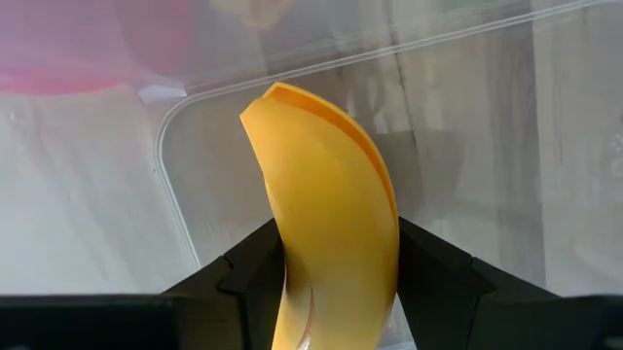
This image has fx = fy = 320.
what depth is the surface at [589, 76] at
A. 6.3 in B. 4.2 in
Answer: B. 4.2 in
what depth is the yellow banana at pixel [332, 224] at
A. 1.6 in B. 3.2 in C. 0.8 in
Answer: B. 3.2 in
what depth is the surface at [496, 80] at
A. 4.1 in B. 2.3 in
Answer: A. 4.1 in
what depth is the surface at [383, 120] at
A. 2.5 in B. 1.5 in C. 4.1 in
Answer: C. 4.1 in
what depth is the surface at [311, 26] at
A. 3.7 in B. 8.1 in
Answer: A. 3.7 in
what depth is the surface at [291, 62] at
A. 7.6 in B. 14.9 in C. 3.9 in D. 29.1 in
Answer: C. 3.9 in
